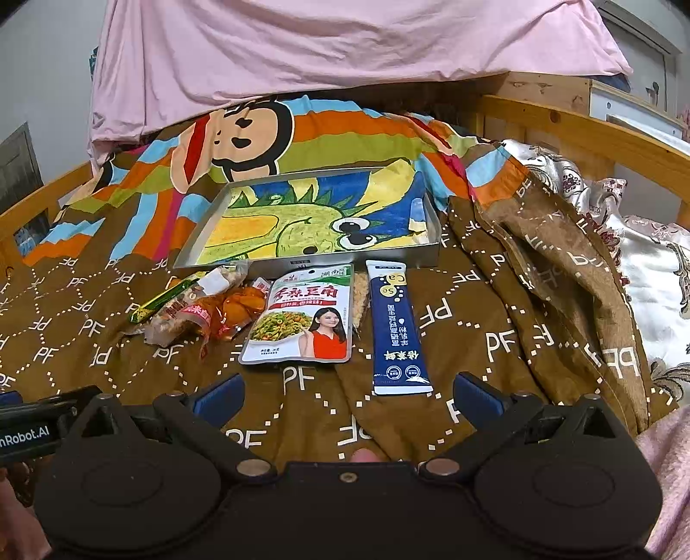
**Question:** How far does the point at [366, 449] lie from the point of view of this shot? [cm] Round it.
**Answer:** 21 cm.

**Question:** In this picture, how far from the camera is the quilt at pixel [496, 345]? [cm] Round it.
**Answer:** Estimated at 25 cm.

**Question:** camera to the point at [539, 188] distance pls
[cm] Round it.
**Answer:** The camera is 37 cm from the point at [539, 188].

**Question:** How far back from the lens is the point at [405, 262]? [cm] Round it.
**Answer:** Around 38 cm.

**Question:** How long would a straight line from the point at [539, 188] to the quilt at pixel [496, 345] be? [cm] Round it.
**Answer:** It's about 26 cm.

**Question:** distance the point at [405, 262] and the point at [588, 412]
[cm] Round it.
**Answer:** That's roughly 32 cm.

